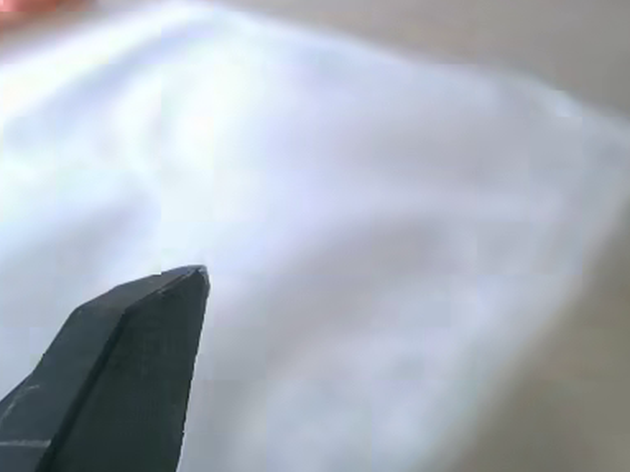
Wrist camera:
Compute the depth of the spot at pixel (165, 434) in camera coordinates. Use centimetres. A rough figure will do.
approx. 8cm
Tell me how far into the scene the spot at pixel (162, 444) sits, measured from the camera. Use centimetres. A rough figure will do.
approx. 8cm
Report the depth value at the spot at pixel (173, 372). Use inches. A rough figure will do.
approx. 3in
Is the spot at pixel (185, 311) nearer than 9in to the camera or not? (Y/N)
Y
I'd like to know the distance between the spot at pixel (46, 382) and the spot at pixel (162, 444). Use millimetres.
approx. 19mm
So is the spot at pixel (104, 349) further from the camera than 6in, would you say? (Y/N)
N
